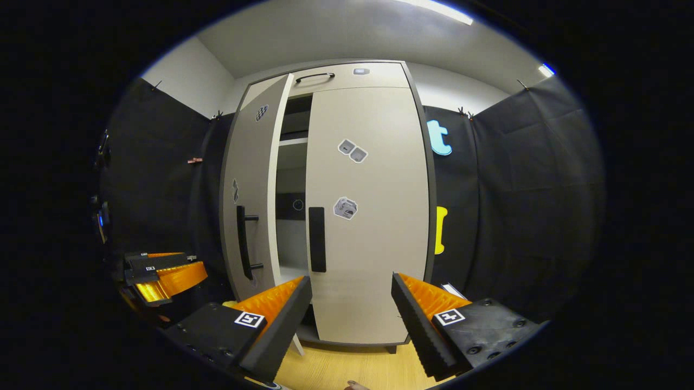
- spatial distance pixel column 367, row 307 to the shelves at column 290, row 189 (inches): 20.8
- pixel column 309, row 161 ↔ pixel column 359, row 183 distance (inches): 4.3
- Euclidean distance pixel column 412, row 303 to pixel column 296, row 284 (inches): 3.7
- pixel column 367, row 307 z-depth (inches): 12.2
